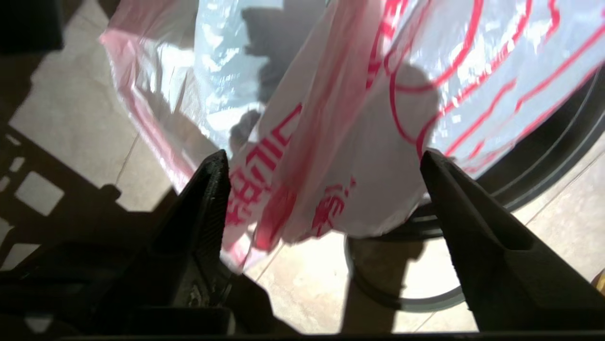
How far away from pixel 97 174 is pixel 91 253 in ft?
0.45

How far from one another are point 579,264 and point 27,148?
0.96 metres

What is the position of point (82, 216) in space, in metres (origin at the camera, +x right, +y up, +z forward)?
(-0.405, -0.082, 0.561)

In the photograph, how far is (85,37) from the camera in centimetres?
46.3

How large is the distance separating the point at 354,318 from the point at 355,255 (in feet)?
0.44

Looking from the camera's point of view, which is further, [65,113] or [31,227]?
[31,227]

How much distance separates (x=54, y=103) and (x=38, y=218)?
9.02 inches

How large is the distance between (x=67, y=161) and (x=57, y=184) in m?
0.05

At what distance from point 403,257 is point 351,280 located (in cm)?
10.0

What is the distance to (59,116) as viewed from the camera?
506 mm

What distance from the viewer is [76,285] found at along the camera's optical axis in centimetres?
35.5

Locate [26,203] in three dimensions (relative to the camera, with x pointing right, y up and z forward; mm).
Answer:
(-511, -58, 564)

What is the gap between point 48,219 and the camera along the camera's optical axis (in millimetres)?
569

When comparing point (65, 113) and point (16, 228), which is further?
point (16, 228)

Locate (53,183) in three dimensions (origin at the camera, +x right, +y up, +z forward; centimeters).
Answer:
(-44.8, -2.0, 54.6)

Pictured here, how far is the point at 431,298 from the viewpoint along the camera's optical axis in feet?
1.79

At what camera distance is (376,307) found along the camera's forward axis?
0.56 m

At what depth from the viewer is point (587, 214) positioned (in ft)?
1.55

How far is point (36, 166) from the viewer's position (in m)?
0.54

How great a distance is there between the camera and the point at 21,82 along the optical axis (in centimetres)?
49.4
